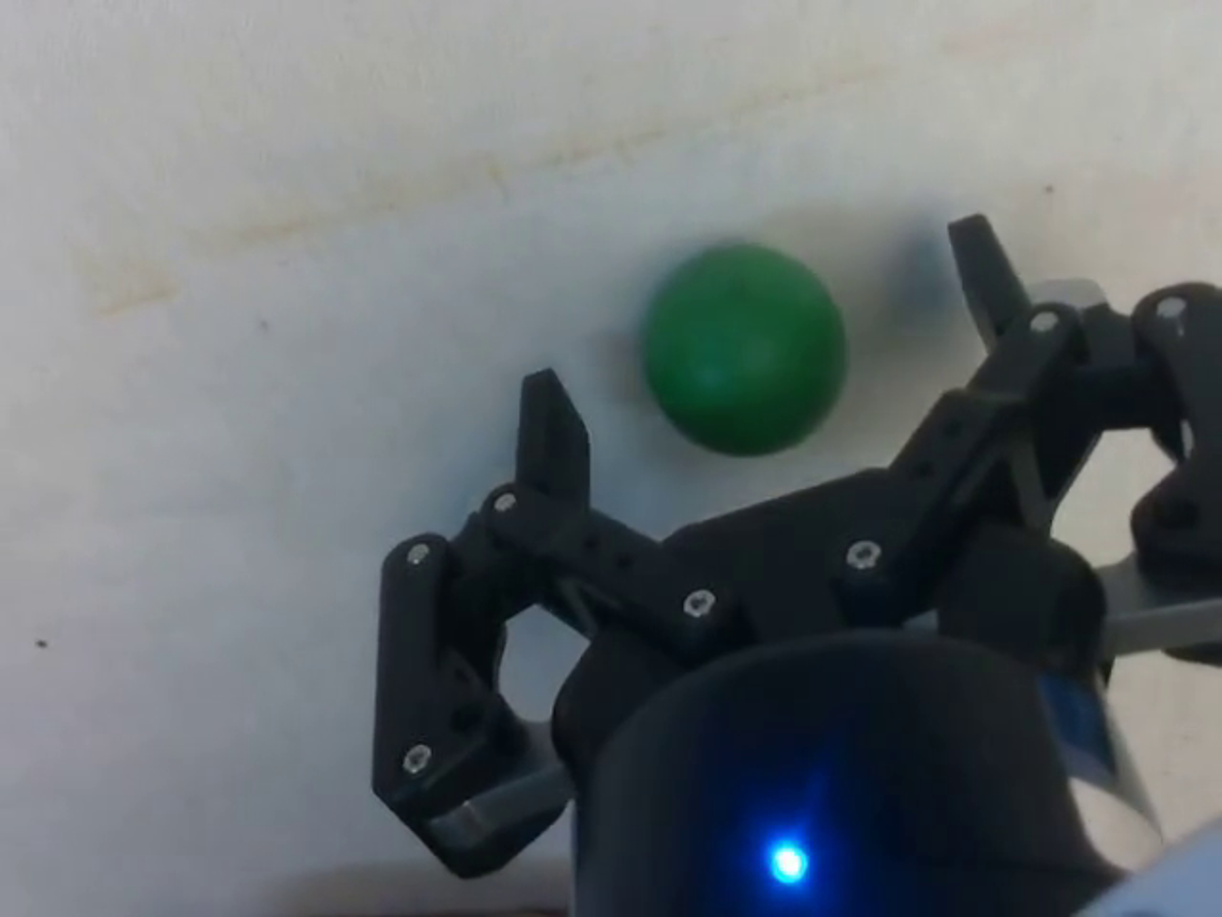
The real width of the ball is roughly 4.4 centimeters.
